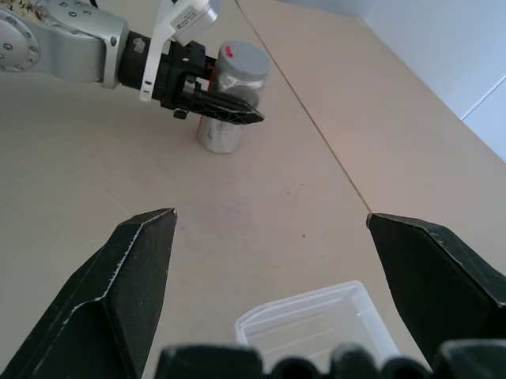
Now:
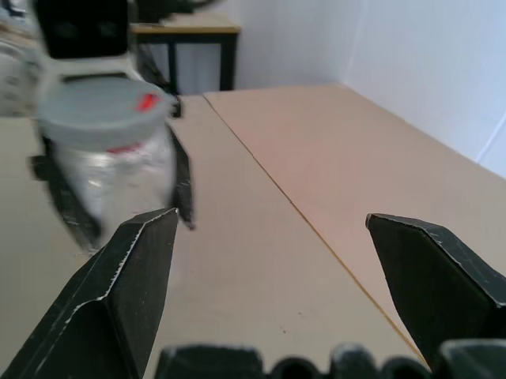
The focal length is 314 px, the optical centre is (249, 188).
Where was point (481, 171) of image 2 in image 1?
[463, 128]
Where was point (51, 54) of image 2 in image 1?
out of view
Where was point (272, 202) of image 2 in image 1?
[284, 101]
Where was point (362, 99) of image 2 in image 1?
[378, 42]
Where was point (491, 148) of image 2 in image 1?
[478, 109]
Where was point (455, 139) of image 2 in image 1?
[451, 95]
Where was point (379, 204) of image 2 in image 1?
[374, 127]
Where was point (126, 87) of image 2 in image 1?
out of view
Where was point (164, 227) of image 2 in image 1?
on the gripper
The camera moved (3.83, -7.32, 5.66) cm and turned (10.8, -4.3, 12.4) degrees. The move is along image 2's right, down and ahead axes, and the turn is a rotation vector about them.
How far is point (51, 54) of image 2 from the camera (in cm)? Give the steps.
In image 1: out of view, so can't triangulate
Depth ~ 13.9 cm
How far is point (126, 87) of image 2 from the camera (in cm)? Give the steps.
In image 1: out of view, so can't triangulate
Depth ~ 13.8 cm
